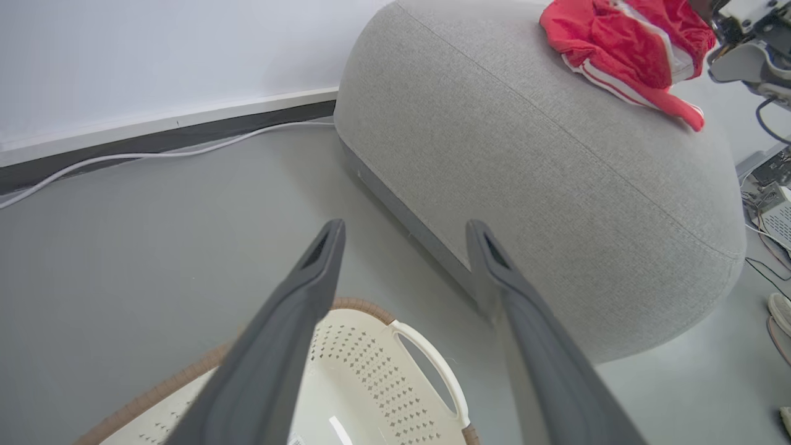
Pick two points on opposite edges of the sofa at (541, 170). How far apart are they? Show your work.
Physical size ≈ 48.6 cm
Edge pixels: (357, 39), (721, 298)
Size in pixels = sqrt((721 - 357)^2 + (298 - 39)^2) = 447 px
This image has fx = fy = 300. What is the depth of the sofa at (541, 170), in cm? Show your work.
Depth = focal length * physical size / size in pixels = 300 * 48.6 / 447 = 32.6 cm
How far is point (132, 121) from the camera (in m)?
0.396
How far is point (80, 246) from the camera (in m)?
0.328
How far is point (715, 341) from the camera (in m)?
0.616
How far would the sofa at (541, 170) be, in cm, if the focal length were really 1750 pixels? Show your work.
Depth = focal length * physical size / size in pixels = 1750 * 48.6 / 447 = 190.3 cm
